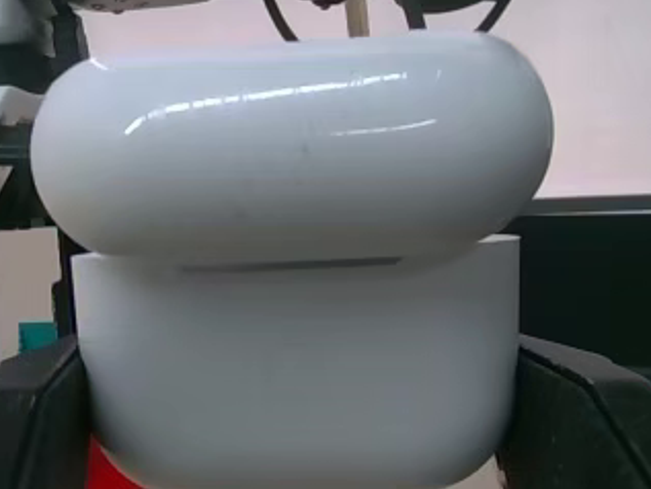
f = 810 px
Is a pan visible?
no
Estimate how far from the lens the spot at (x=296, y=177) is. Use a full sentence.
The image puts the spot at (x=296, y=177) at a depth of 7.3 centimeters.
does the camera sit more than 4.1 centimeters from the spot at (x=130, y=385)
yes
